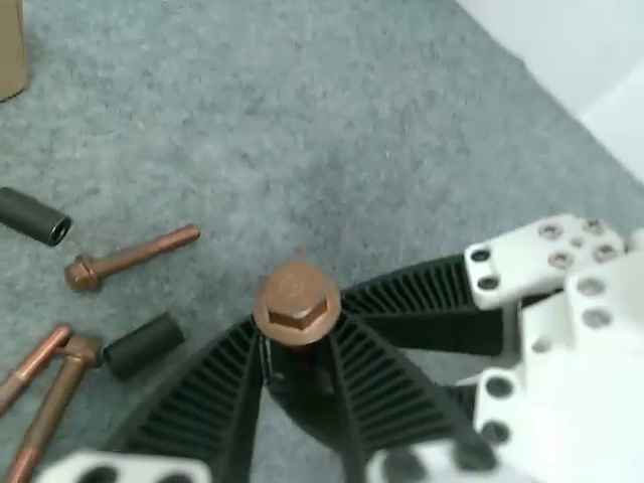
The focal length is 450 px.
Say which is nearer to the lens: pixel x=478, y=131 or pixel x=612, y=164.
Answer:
Pixel x=478, y=131
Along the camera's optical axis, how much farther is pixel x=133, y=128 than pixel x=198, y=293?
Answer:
3.9 cm
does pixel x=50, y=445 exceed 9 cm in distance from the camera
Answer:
Yes
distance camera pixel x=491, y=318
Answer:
12.5 cm
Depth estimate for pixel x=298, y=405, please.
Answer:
12.5 cm
